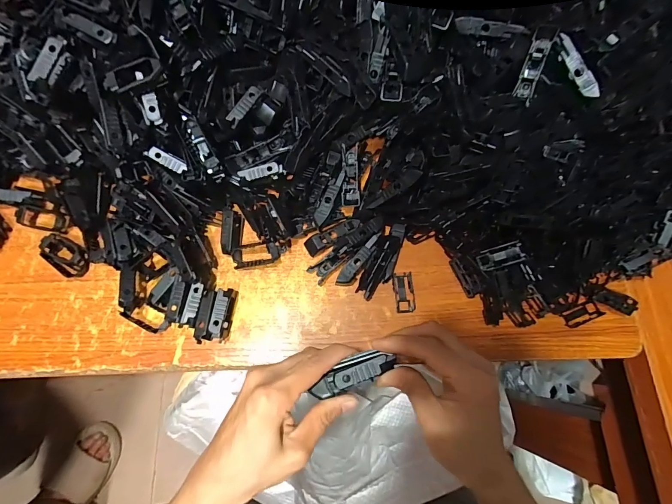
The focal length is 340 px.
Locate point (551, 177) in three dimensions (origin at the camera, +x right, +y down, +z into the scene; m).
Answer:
(0.198, -0.069, 0.313)

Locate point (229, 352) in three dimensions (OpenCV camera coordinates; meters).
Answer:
(-0.103, 0.098, 0.330)

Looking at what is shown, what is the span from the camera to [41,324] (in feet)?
1.094

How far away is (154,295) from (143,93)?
181 millimetres

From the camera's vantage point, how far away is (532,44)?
31.3cm

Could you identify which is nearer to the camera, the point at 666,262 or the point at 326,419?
the point at 326,419

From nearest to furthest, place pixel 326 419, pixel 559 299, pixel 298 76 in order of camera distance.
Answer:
pixel 326 419 → pixel 298 76 → pixel 559 299

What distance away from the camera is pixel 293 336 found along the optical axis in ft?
1.102

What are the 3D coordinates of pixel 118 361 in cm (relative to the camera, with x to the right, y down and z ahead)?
(-20.9, 10.5, 32.6)

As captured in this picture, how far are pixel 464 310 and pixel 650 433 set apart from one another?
21.5 centimetres

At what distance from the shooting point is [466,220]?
1.090ft

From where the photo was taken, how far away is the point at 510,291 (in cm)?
32.8

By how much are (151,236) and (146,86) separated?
135mm

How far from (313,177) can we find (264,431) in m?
0.231

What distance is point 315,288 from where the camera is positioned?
35.0 centimetres

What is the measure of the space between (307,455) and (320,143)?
27.2cm

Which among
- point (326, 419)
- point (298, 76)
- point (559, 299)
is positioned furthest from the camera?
point (559, 299)

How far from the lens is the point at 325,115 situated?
12.98 inches

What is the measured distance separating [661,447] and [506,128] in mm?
337

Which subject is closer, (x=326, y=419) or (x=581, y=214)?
(x=326, y=419)

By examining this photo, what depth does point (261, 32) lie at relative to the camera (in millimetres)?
337

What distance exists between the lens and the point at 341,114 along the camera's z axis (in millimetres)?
342

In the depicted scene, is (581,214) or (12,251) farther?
(12,251)
